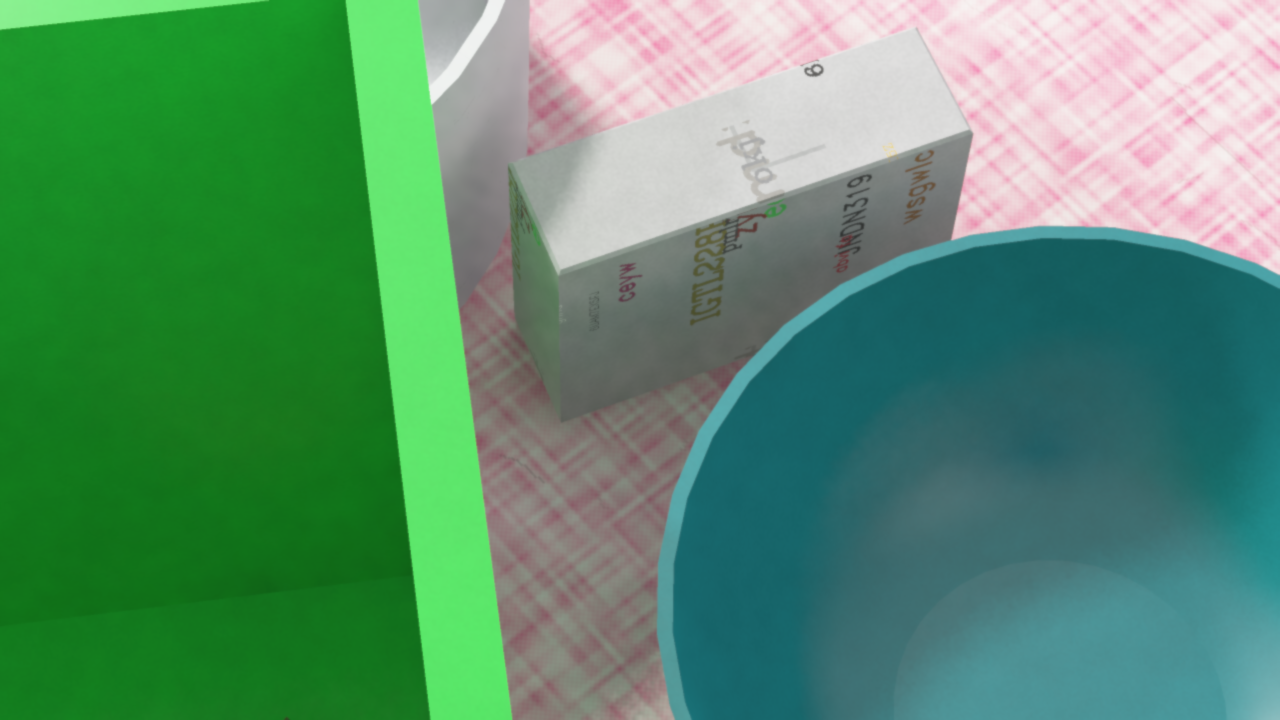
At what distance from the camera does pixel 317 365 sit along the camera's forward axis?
0.568 m

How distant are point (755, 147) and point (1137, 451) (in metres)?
0.107

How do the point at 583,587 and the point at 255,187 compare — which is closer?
the point at 255,187

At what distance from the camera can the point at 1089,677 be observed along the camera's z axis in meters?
0.647

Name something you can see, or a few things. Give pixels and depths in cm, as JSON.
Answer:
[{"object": "box", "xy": [728, 217], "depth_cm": 62.5}]

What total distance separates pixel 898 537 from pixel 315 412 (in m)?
0.140

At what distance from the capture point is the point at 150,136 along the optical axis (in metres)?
0.492

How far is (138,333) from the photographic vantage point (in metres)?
0.548

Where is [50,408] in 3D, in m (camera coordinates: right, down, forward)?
(-0.109, 0.009, 0.568)

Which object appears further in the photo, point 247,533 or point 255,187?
point 247,533

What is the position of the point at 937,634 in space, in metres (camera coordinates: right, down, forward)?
(0.063, 0.058, 0.651)

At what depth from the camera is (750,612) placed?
0.629 meters

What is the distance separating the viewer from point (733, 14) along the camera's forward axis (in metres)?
0.729

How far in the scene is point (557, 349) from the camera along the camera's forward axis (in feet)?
2.128

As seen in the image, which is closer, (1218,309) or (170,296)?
(170,296)

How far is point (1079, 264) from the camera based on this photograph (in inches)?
25.11

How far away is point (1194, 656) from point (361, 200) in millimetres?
228

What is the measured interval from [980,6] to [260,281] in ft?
0.830
